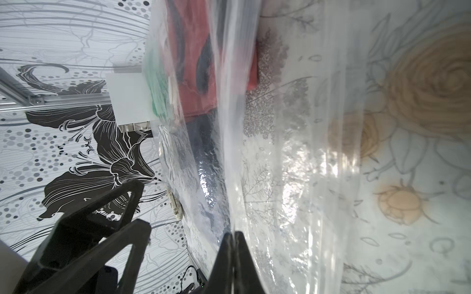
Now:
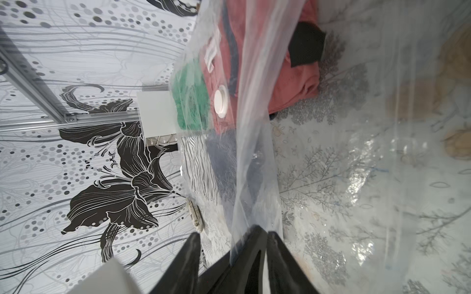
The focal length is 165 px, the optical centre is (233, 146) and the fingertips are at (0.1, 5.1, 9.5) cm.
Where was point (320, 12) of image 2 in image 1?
[266, 4]
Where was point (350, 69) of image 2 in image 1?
[292, 83]
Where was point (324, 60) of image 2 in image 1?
[268, 67]
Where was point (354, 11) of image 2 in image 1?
[297, 5]
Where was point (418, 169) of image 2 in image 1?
[352, 218]
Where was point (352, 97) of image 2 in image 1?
[294, 118]
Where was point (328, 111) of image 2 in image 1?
[272, 128]
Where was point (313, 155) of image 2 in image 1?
[260, 174]
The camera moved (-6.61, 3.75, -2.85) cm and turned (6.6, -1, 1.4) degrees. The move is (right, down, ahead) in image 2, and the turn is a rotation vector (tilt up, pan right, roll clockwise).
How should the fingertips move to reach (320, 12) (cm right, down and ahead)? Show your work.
Match in image 1: (266, 4)
Lens distortion: small
Corrected for the turn = (266, 4) rotated by (-6.6, 1, -1.4) degrees = (263, 33)
Parallax in x = 263 - 320 = -57 px
Pixels from centre = 263 - 233 = 30 px
Depth = (focal length · move right - pixels from centre · move ahead) / parallax = (165 · (-6.61) - 30 · (-2.85)) / (-57) = (-1090.65 - (-85.5)) / (-57) = -1005.15 / (-57) = 17.6 cm
Right of the camera ≈ 9.4 cm
Down from the camera ≈ -13.5 cm
From the fingertips = (right, down, depth) - fingertips = (9.4, -13.5, 17.6) - (0.1, 5.1, 9.5) = (9.3, -18.6, 8.1) cm
Would the fingertips close on that exact spot? no
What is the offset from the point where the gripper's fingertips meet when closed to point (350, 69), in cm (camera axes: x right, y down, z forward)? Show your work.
Match in image 1: (292, 83)
Lens distortion: small
Corrected for the turn = (292, 83) rotated by (-6.6, 1, -1.4) degrees = (292, 102)
Parallax in x = 292 - 350 = -58 px
Pixels from centre = 292 - 233 = 59 px
Depth = (focal length · move right - pixels from centre · move ahead) / parallax = (165 · (-6.61) - 59 · (-2.85)) / (-58) = (-1090.65 - (-168.15)) / (-58) = -922.5 / (-58) = 15.9 cm
Right of the camera ≈ 11.4 cm
Down from the camera ≈ -7.0 cm
From the fingertips = (right, down, depth) - fingertips = (11.4, -7.0, 15.9) - (0.1, 5.1, 9.5) = (11.3, -12.1, 6.4) cm
Would the fingertips close on that exact spot? no
